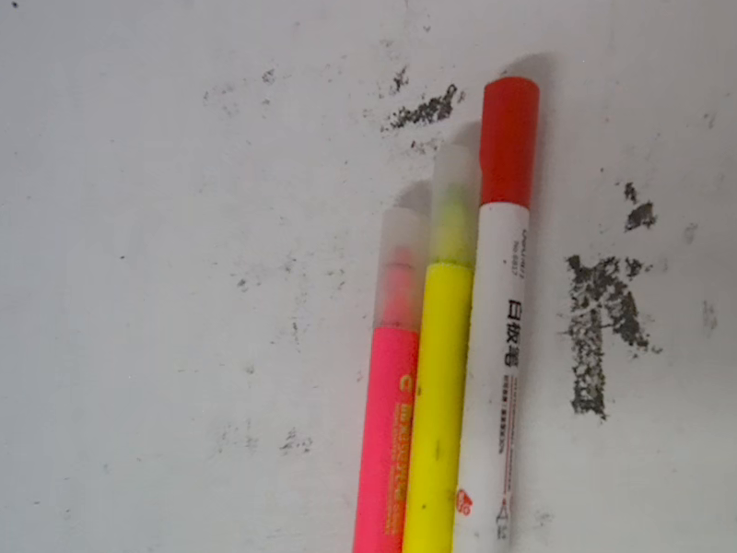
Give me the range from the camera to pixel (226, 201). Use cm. 24.0 cm
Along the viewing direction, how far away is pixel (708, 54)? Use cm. 18.5 cm
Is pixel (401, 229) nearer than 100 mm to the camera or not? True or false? false
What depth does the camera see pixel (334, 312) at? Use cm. 21.4 cm
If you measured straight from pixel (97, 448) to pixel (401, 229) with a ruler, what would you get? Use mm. 134 mm
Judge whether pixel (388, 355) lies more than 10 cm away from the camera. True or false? true
